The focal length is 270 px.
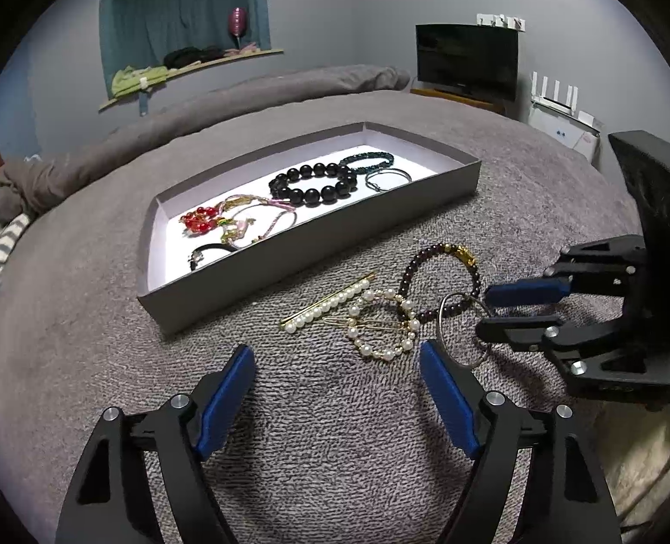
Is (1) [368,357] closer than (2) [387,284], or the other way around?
(1) [368,357]

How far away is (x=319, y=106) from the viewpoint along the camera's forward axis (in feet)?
2.141

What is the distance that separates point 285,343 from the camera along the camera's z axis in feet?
0.444

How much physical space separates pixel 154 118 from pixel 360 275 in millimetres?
870

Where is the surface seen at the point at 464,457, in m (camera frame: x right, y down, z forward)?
(0.068, 0.096, 0.101)

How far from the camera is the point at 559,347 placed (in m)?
0.090

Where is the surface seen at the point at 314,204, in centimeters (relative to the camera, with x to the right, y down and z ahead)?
(-1.8, -6.1, 23.4)

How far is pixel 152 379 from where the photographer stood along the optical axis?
121mm

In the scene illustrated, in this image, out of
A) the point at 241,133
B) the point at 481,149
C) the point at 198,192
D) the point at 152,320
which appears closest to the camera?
the point at 152,320

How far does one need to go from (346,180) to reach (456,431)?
22.4cm

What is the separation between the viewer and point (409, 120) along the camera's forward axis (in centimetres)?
46.8

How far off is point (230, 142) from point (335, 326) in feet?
1.622

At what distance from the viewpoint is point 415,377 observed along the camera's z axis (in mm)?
128

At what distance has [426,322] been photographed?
0.148m

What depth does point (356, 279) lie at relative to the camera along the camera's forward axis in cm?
16.3

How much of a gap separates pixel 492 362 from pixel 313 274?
0.127 metres

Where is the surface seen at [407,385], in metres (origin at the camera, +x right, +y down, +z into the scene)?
(0.037, 0.059, 0.125)

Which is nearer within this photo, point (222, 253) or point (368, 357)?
point (368, 357)

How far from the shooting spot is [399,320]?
14.5 cm

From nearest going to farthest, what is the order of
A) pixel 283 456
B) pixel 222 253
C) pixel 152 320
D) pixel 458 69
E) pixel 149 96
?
1. pixel 283 456
2. pixel 152 320
3. pixel 222 253
4. pixel 458 69
5. pixel 149 96

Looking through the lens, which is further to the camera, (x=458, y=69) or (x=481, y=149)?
(x=458, y=69)

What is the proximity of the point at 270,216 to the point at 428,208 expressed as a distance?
5.34 inches

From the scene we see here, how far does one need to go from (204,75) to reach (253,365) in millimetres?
2364
